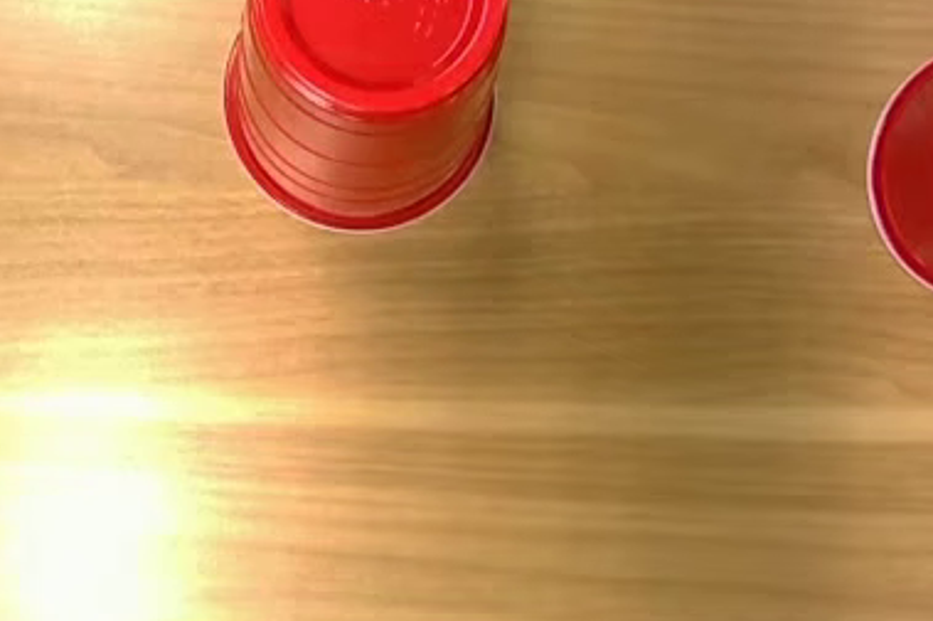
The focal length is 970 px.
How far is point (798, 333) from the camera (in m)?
0.353
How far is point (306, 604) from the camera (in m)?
0.351
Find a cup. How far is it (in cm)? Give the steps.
Location: (365, 55)
Edge pixels: (243, 27), (498, 63)
Span in pixels = √((498 − 243)² + (63 − 27)²) = 258 px
Physical span ≈ 6.4 cm
Distance = focal length × physical span / span in pixels = 970 × 6.4 / 258 = 24.1 cm
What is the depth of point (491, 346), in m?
0.349
